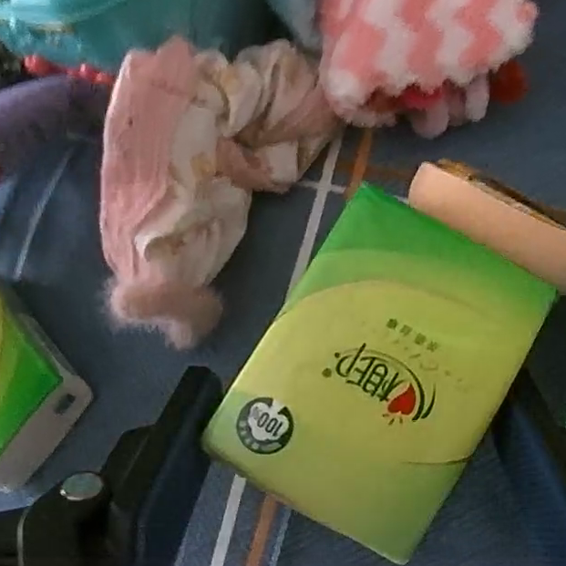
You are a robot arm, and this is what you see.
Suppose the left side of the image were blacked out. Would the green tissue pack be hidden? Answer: no
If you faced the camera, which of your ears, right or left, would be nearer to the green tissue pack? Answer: left
